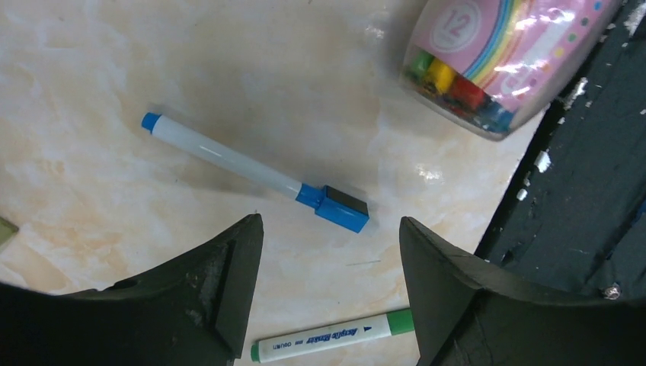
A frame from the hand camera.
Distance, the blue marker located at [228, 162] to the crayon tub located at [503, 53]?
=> 11 cm
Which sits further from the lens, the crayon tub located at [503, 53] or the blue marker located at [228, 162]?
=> the blue marker
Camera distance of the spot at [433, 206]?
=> 17 cm
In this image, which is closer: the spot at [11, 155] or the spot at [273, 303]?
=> the spot at [11, 155]
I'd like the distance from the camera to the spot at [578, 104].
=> 14 cm
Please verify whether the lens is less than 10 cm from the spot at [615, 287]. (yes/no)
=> no
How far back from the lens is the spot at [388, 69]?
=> 13 cm
